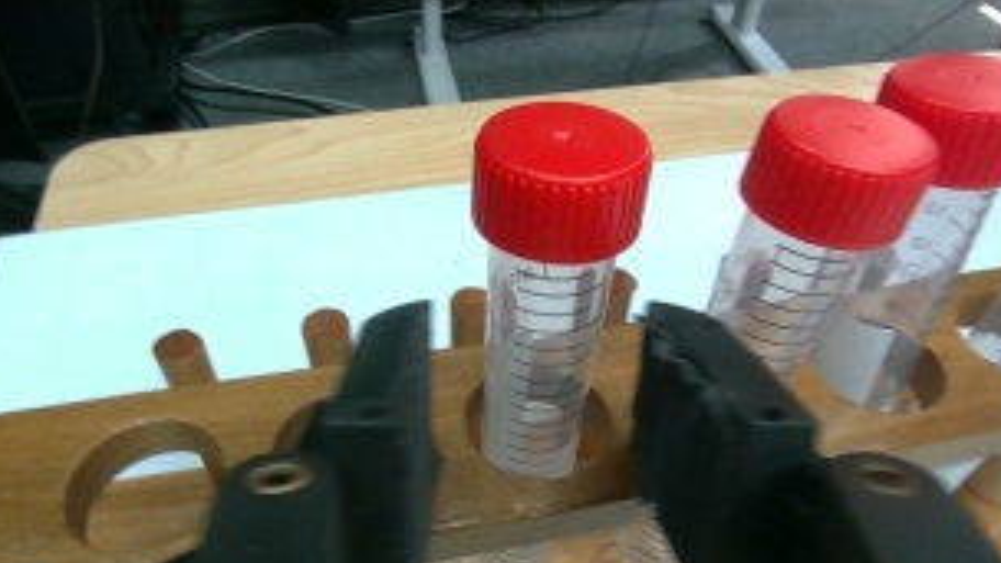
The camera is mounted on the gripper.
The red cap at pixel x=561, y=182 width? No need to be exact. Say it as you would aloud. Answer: Two centimetres
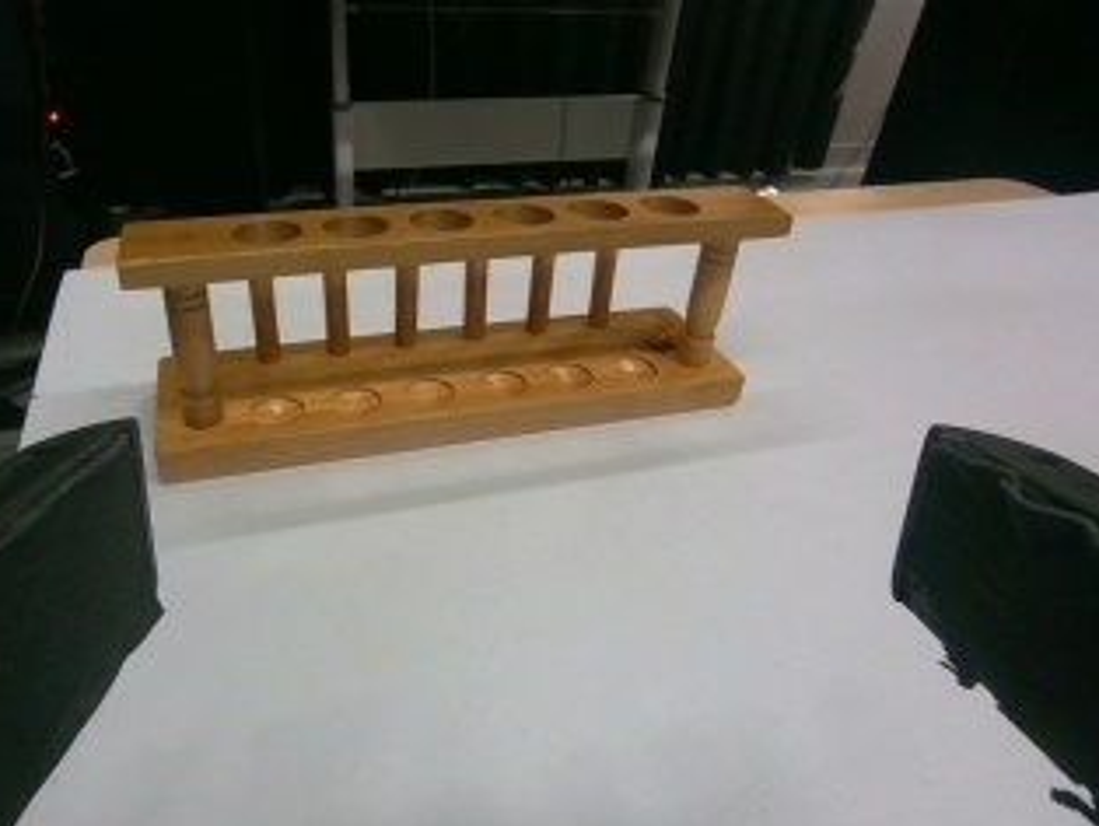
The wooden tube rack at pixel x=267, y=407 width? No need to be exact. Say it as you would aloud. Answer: Nine centimetres
